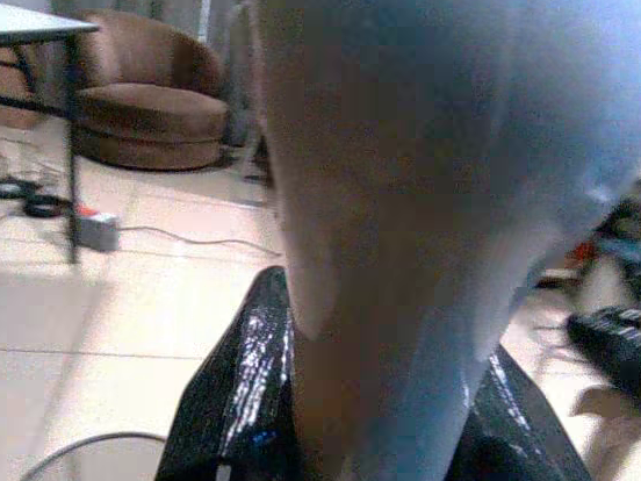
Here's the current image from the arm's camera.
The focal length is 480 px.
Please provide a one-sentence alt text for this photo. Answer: A large, blurry, pale translucent object fills the foreground between shiny black gripper fingers, above a light tiled floor in a furnished room.
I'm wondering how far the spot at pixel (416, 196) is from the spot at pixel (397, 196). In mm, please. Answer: Around 2 millimeters.
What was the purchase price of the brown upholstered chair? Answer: The photo does not show what the chair cost, so its price cannot be determined.
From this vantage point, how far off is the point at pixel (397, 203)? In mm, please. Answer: Maybe 52 millimeters.
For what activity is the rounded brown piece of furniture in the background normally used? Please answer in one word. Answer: Sitting
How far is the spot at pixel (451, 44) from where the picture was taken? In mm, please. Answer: I'd say 47 millimeters.
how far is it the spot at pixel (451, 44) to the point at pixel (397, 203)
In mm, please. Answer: Roughly 17 millimeters in a straight line.
